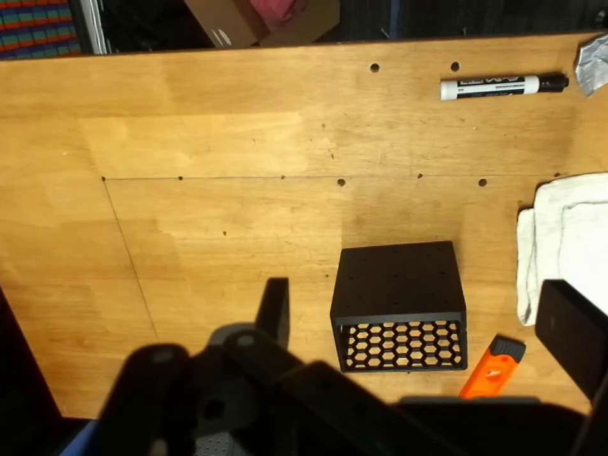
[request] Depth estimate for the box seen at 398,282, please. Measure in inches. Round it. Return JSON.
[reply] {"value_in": 20}
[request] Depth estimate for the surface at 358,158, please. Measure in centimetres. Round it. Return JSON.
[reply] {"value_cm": 52}
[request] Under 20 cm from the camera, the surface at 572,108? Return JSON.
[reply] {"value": false}
